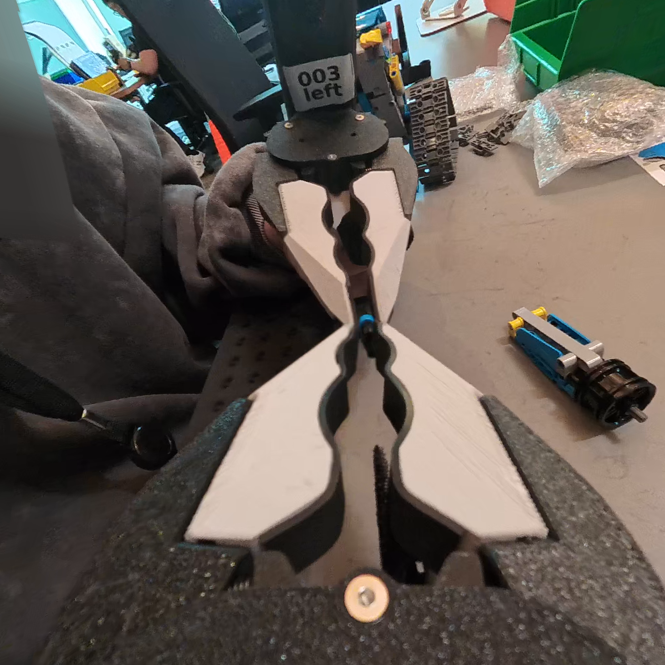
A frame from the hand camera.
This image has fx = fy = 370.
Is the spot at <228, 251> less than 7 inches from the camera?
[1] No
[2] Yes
[1]
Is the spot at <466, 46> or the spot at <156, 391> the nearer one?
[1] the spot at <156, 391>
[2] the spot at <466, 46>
[1]
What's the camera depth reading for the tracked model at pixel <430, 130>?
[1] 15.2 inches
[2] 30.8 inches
[1]
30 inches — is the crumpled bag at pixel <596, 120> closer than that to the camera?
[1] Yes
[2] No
[1]
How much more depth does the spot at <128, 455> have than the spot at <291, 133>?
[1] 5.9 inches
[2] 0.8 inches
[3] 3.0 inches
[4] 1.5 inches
[4]
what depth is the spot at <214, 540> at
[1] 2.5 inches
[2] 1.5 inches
[1]
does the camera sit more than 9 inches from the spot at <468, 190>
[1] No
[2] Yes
[2]
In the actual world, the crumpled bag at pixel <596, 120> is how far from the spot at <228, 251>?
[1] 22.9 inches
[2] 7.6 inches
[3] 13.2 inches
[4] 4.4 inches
[3]
